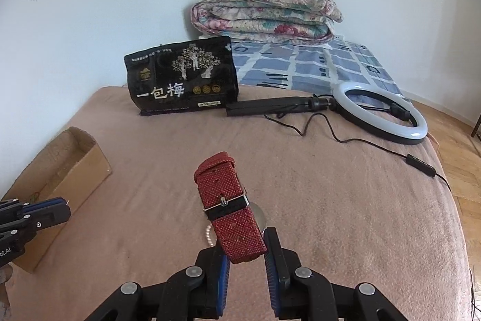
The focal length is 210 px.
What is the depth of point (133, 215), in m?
0.258
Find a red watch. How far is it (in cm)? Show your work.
Position in the image: (231, 208)
Opposite edges: (208, 158), (247, 261)
Span in the image = √((247 − 208)² + (261 − 158)²) = 110 px
True span ≈ 5.1 cm
Depth = focal length × true span ÷ span in the image = 210 × 5.1 ÷ 110 = 9.7 cm
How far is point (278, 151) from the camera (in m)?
0.329
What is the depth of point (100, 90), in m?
0.554
